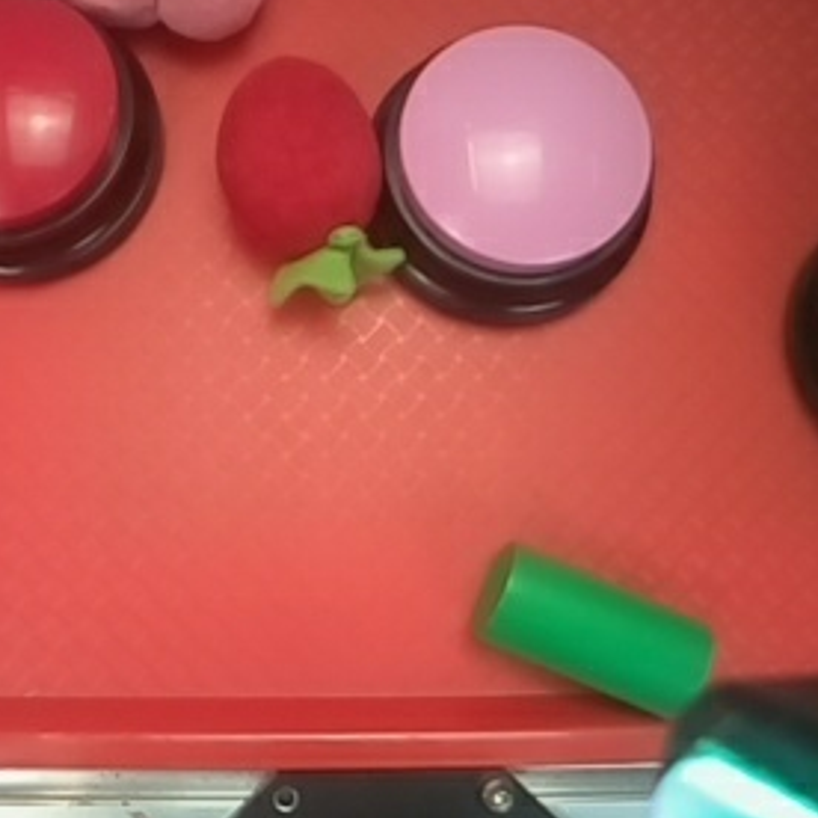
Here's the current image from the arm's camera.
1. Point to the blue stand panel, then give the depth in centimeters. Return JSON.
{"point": null, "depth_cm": null}
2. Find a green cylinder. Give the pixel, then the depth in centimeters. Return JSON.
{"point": [597, 629], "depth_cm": 27}
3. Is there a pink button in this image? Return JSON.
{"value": true}
